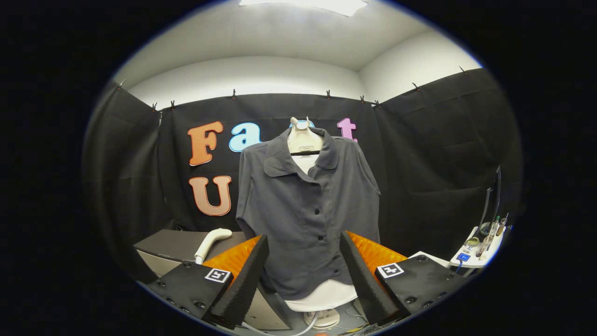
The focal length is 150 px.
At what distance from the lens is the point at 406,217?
3.354 ft

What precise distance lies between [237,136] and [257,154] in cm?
67.4

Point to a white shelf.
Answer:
(474, 261)

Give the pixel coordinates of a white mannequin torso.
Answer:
[304,140]

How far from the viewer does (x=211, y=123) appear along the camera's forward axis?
0.941 m

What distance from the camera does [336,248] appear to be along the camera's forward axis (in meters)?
0.423

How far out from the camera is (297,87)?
1311mm

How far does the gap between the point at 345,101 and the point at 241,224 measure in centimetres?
135.8

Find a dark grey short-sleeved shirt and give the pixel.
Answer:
(305, 210)

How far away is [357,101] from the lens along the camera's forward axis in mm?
1247

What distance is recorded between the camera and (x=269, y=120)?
107.0cm

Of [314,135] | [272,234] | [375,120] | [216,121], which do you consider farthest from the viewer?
[375,120]

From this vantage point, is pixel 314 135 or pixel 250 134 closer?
pixel 314 135

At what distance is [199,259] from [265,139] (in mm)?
959

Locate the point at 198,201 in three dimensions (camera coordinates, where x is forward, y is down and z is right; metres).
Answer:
(0.922, 0.281, -0.795)

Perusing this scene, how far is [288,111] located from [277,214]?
0.968 meters

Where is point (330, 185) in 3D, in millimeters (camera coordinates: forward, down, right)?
(468, 57, 89)

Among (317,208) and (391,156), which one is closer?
(317,208)

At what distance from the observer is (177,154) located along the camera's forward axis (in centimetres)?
85.3

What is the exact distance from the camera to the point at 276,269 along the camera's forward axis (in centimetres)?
38.3
